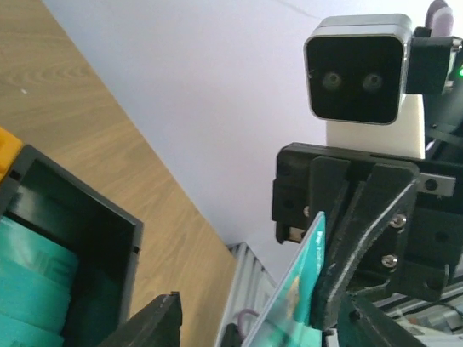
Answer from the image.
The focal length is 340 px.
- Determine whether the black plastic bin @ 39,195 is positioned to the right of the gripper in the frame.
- no
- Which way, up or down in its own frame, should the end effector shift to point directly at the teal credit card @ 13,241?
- down
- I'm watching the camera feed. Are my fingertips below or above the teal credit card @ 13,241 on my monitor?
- below
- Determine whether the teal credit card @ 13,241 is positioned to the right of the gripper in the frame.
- no
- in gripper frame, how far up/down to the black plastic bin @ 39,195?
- 0.045 m down
